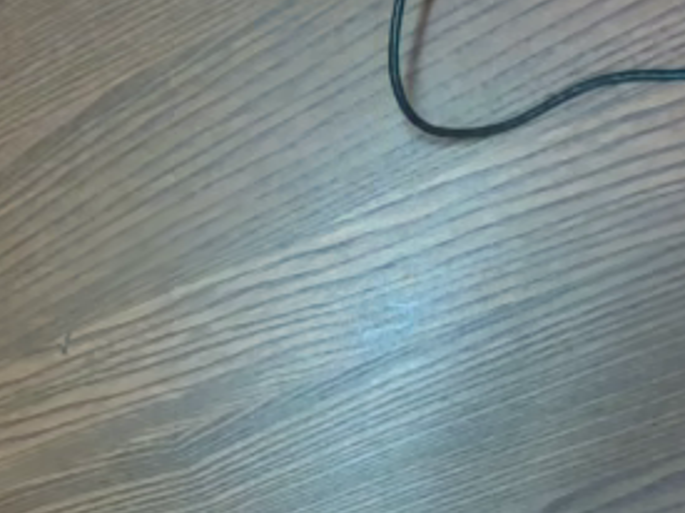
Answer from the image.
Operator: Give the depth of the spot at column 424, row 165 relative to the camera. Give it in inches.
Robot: Approximately 16.4 inches.
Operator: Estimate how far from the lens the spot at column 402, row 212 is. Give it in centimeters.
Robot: 41.6 centimeters or so.
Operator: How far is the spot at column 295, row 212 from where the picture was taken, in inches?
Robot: About 16.7 inches.
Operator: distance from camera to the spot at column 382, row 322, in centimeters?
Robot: About 41.2 centimeters from the camera.
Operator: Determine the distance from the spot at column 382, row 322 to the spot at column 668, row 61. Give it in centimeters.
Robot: Roughly 18.0 centimeters.
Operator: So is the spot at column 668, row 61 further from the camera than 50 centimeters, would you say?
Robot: No.
